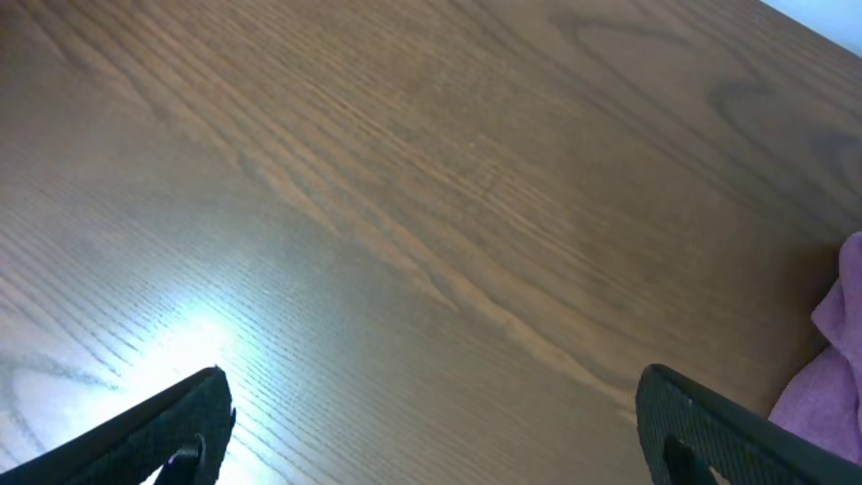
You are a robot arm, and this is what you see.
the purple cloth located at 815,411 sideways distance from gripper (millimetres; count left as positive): -279
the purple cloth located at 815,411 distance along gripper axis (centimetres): 16
